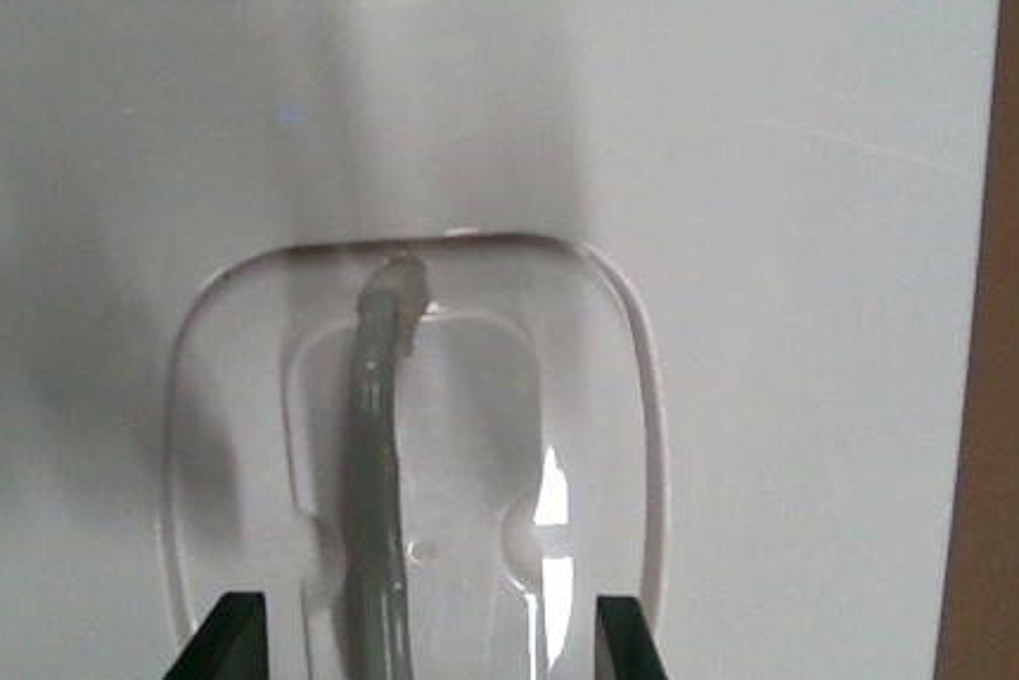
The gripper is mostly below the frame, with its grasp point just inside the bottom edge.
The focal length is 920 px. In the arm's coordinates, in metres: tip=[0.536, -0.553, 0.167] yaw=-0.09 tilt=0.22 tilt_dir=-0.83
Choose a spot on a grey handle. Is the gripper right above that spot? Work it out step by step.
Grey handle: at (380, 550)
Going straight down, the gripper lands at: (417, 611)
Error right in the image ≈ -0.007 m
Error up in the image ≈ 0.016 m
Image right, in the arm's axes = (cos(yaw), sin(yaw)) = (cos(-0.09), sin(-0.09)) = (0.996, -0.090)
Image up, in the arm's axes = (-sin(yaw), cos(yaw)) = (0.090, 0.996)
Move = error right * image right + error up * image up = -0.007 * (0.996, -0.090) + 0.016 * (0.090, 0.996) = (-0.006, 0.017) m
Goal = tip + move = (0.536, -0.553) + (-0.006, 0.017) = (0.530, -0.536) m
Distance to move = sqrt((-0.006)^2 + 0.017^2) = 0.018 m
Lined up (within 0.02 m)? 0.018 < 0.02, so yes
